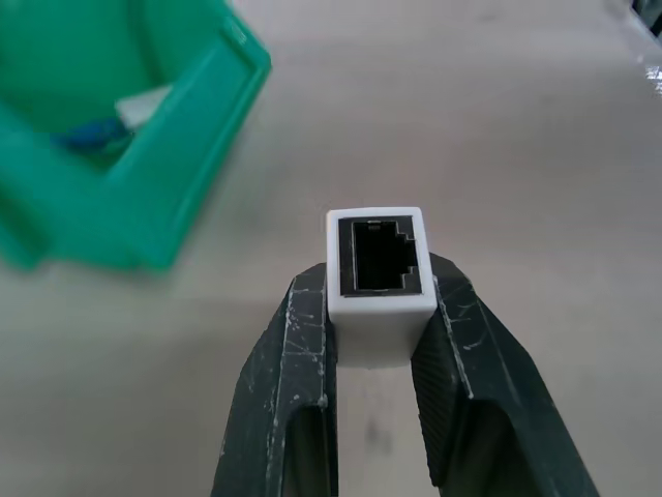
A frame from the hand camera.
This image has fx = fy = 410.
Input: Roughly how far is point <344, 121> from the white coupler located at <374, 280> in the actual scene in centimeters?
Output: The Euclidean distance from point <344, 121> to the white coupler located at <374, 280> measures 13.1cm.
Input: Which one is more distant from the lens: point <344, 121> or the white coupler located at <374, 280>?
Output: Out of point <344, 121> and the white coupler located at <374, 280>, the one further from the camera is point <344, 121>.
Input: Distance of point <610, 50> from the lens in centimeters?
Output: The depth of point <610, 50> is 24.4cm.
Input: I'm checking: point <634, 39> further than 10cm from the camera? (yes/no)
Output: Yes
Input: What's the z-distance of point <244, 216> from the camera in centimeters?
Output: In camera coordinates, point <244, 216> has a depth of 16.0cm.
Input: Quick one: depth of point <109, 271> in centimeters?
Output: The range from the camera to point <109, 271> is 14.6cm.
